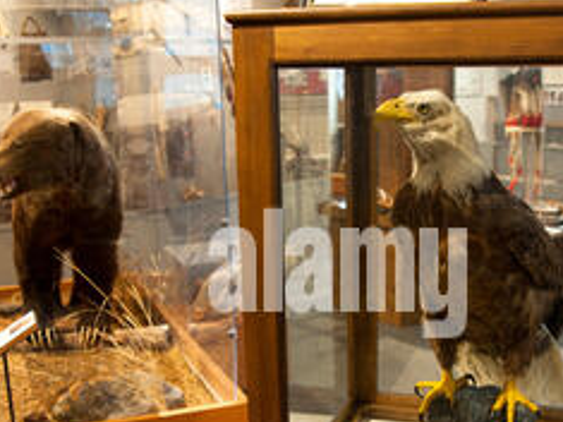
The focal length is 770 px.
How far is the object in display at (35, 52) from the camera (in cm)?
237.1
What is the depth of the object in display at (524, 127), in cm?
125.5
